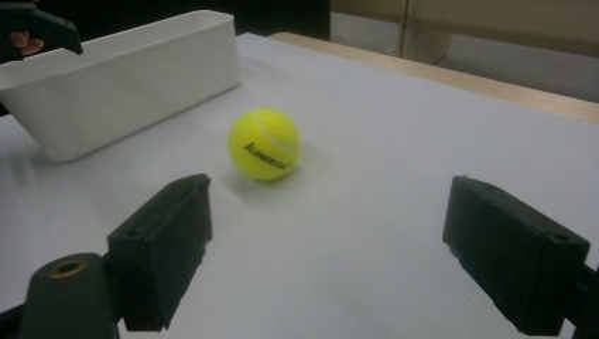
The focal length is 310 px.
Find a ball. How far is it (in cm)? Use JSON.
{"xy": [264, 141], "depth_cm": 25.9}
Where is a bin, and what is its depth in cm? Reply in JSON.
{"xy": [129, 85], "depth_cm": 35.5}
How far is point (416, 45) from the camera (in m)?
1.783
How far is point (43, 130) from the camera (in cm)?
31.8
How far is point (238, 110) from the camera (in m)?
0.412
